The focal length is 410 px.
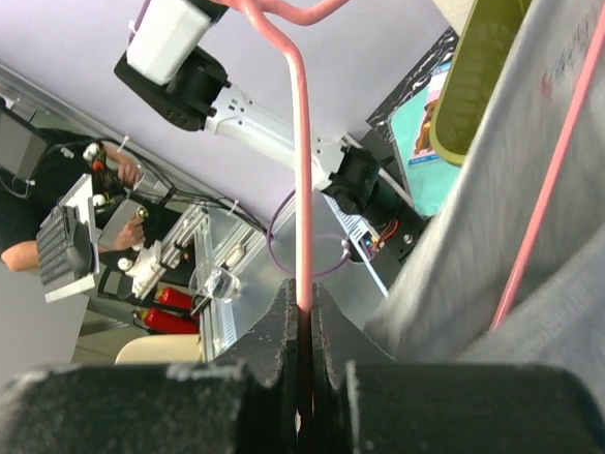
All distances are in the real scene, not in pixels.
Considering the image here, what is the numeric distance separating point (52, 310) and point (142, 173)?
2.089 meters

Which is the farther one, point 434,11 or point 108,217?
point 108,217

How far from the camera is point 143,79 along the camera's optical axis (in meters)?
0.498

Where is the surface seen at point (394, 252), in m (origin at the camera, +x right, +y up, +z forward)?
(0.145, -0.041, 0.635)

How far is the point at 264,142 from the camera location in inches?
22.41

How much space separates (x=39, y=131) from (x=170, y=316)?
2.117m

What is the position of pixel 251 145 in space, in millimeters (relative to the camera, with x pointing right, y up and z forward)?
(-72, 117, 582)

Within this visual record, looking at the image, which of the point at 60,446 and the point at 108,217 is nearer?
the point at 60,446

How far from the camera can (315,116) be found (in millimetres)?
884

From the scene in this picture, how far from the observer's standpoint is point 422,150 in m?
0.699

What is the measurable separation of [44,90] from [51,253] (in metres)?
0.328

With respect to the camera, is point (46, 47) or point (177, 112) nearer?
point (177, 112)

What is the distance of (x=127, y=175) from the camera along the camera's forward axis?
2.811 feet

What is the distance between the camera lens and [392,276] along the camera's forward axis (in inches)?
24.17

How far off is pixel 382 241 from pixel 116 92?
0.564 m

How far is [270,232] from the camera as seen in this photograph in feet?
3.112

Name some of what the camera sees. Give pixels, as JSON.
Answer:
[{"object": "pink hanger", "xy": [300, 160]}]

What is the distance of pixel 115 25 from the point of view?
0.704 m
